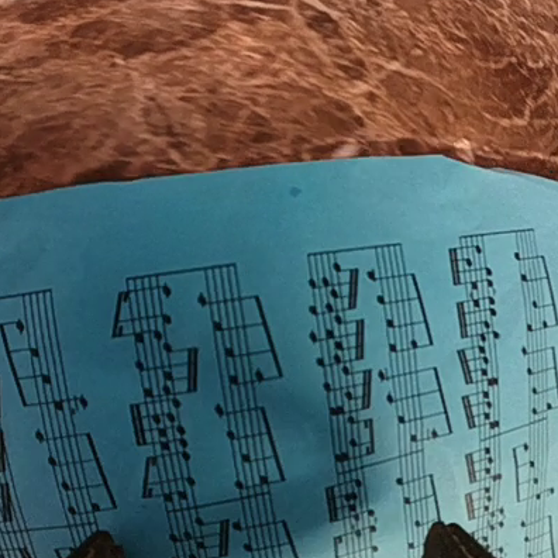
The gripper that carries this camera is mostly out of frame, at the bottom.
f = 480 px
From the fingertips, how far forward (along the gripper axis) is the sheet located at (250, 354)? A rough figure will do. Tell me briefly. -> 3 cm forward.
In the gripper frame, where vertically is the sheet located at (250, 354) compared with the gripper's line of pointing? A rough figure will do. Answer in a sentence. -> The sheet located at (250, 354) is 3 cm up.
